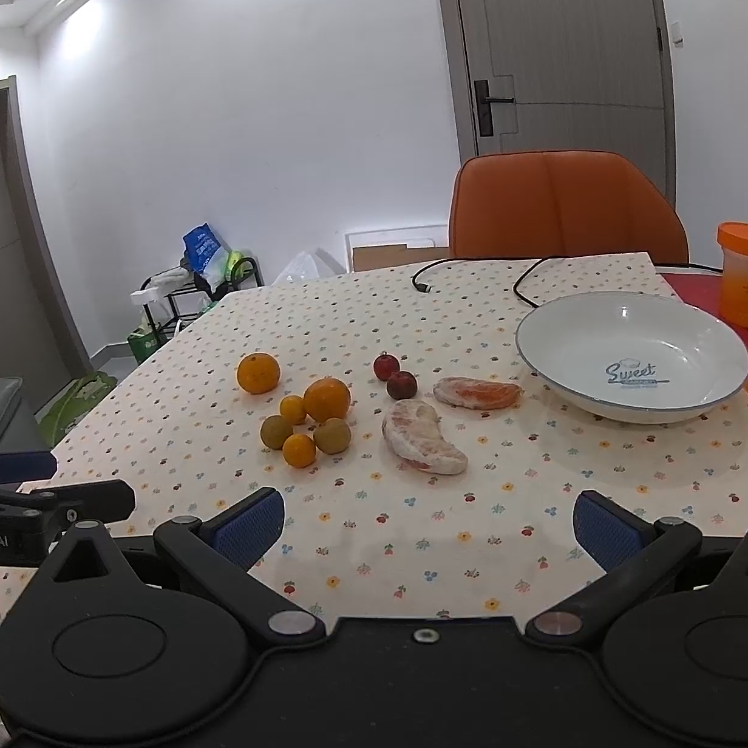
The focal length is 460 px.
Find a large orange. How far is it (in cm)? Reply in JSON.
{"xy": [327, 397], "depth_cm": 36.0}
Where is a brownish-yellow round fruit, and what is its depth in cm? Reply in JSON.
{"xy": [334, 436], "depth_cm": 32.9}
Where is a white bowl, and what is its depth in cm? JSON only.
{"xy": [631, 357], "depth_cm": 39.0}
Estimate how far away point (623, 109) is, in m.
1.430
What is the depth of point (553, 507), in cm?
26.7
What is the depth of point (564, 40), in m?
1.320
